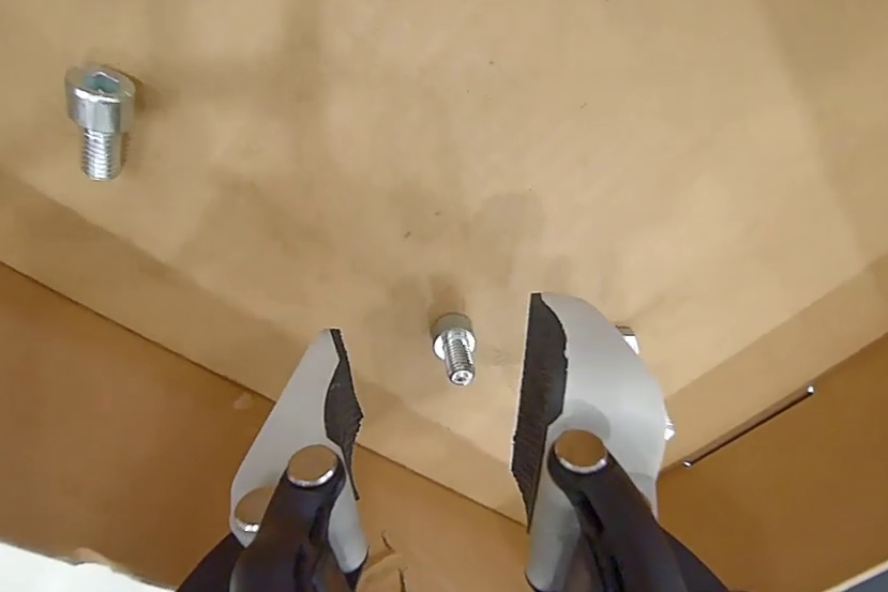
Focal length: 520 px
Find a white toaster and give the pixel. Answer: not in this picture
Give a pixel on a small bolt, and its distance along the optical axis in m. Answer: <454, 350>, 0.146 meters
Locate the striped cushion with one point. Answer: not in the image
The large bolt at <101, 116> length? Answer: 0.023 meters
